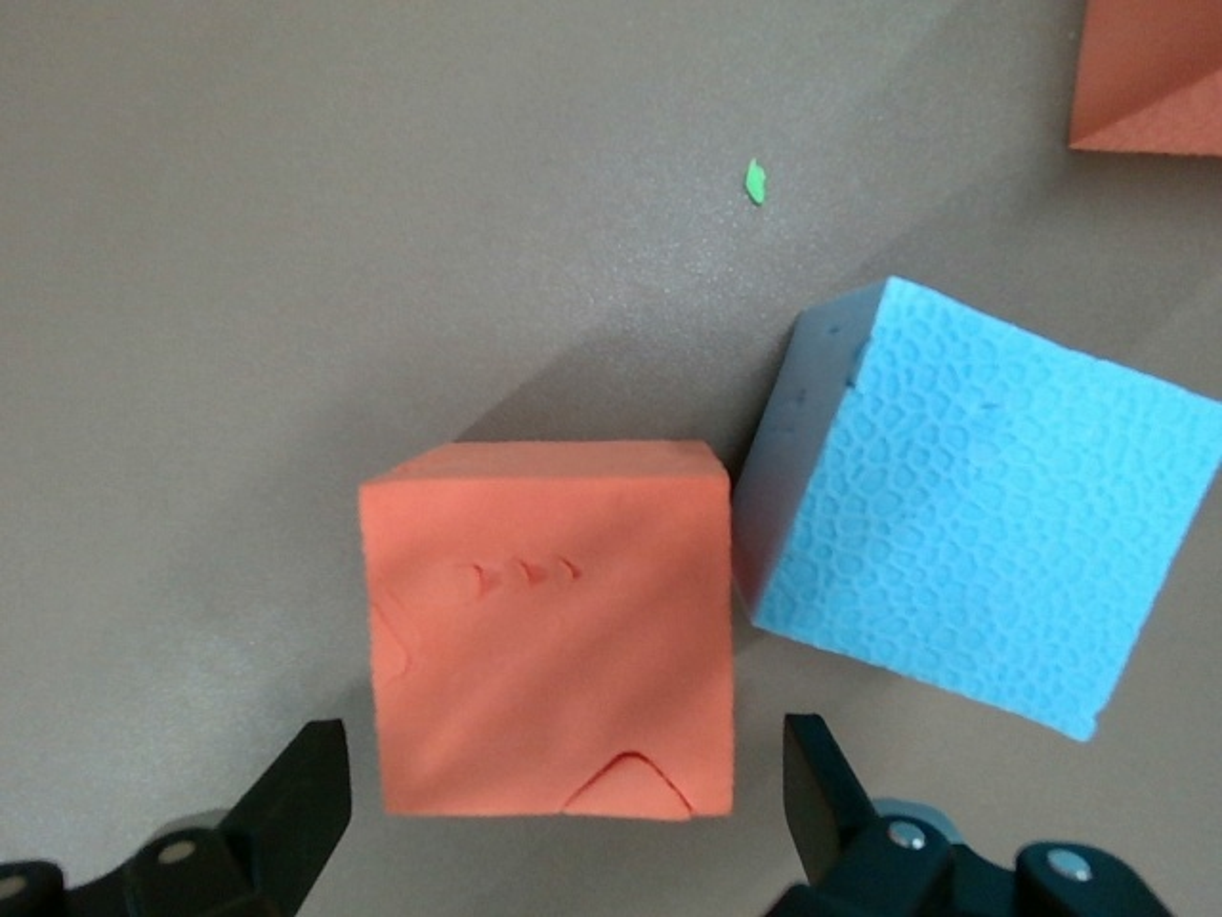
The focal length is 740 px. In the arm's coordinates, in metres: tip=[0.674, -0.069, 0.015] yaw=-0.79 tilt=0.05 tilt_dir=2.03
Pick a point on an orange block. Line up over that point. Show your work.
Orange block: at (548, 577)
Where the gripper would land: (567, 730)
Gap right in the image ~ 0.002 m
Gap up in the image ~ 0.045 m
Image right, in the arm's axes = (cos(yaw), sin(yaw)) = (cos(-0.79), sin(-0.79)) = (0.704, -0.710)
Image up, in the arm's axes = (-sin(yaw), cos(yaw)) = (0.710, 0.704)
Move = gap right * image right + gap up * image up = 0.002 * (0.704, -0.710) + 0.045 * (0.710, 0.704) = (0.033, 0.030) m
Goal = tip + move = (0.674, -0.069) + (0.033, 0.030) = (0.707, -0.039) m
Distance to move = sqrt(0.033**2 + 0.030**2) = 0.045 m
Lined up already (within 0.02 m)? 0.045 >= 0.02, so no
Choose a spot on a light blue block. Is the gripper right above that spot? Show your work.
Light blue block: at (969, 495)
Where the gripper would land: (567, 730)
Gap right in the image ~ 0.070 m
Gap up in the image ~ 0.058 m
Image right, in the arm's axes = (cos(yaw), sin(yaw)) = (cos(-0.79), sin(-0.79)) = (0.704, -0.710)
Image up, in the arm's axes = (-sin(yaw), cos(yaw)) = (0.710, 0.704)
Move = gap right * image right + gap up * image up = 0.070 * (0.704, -0.710) + 0.058 * (0.710, 0.704) = (0.090, -0.009) m
Goal = tip + move = (0.674, -0.069) + (0.090, -0.009) = (0.764, -0.078) m
Distance to move = sqrt(0.090**2 + (-0.009)**2) = 0.090 m
Lined up (within 0.02 m)? 0.090 >= 0.02, so no
